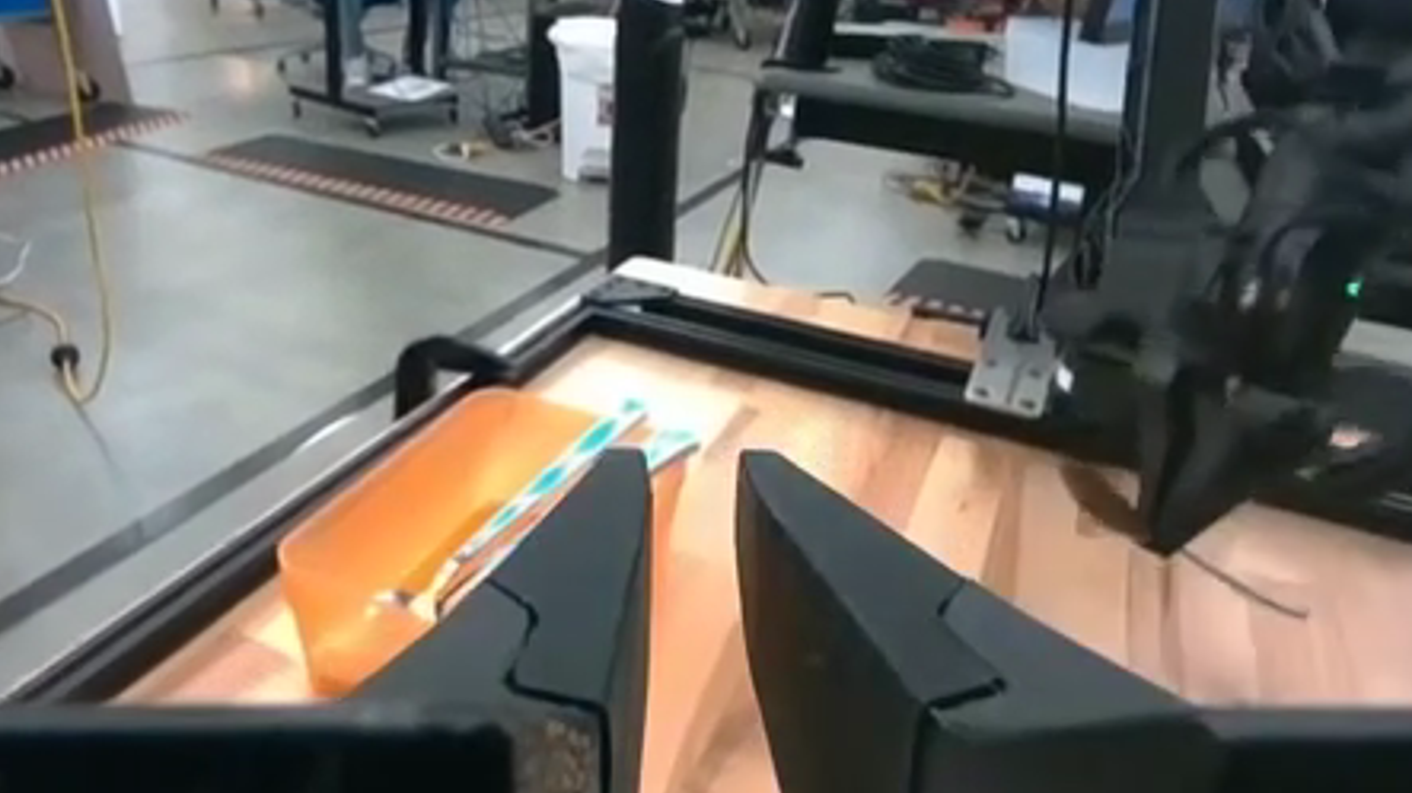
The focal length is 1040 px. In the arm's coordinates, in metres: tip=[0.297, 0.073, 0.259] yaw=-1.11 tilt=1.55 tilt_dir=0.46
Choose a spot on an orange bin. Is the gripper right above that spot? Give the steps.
Orange bin: at (377, 542)
Where the gripper would land: below the image
Gap right in the image ≈ -0.102 m
Gap up in the image ≈ 0.324 m
Image right, in the arm's axes = (cos(yaw), sin(yaw)) = (cos(-1.11), sin(-1.11)) = (0.445, -0.896)
Image up, in the arm's axes = (-sin(yaw), cos(yaw)) = (0.896, 0.445)
Move = gap right × image right + gap up × image up = -0.102 × (0.445, -0.896) + 0.324 × (0.896, 0.445) = (0.245, 0.236) m
New position = tip + move = (0.297, 0.073) + (0.245, 0.236) = (0.542, 0.309) m
Distance to move = √(0.245² + 0.236²) = 0.340 m
Lined up (within 0.02 m)? 0.340 ≥ 0.02, so no
